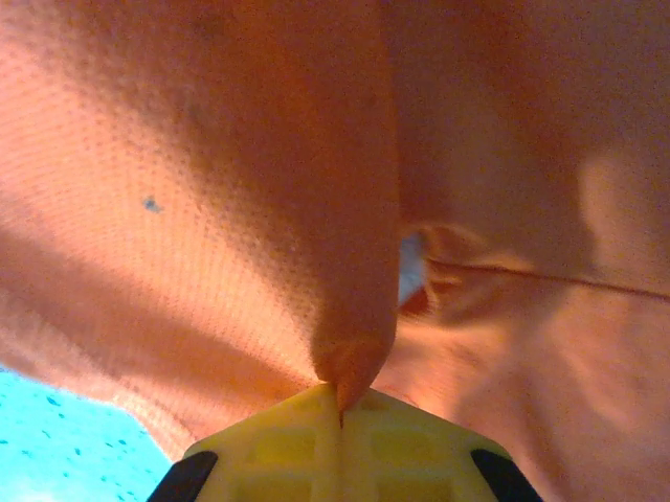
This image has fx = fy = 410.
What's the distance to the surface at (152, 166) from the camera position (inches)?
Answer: 3.3
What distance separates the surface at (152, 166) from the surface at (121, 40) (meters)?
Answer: 0.023
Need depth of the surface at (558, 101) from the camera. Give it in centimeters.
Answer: 10.9
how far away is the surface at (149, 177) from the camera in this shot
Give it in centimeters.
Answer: 8.5
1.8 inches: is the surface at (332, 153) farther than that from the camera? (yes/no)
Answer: yes
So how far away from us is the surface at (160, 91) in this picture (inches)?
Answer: 3.1
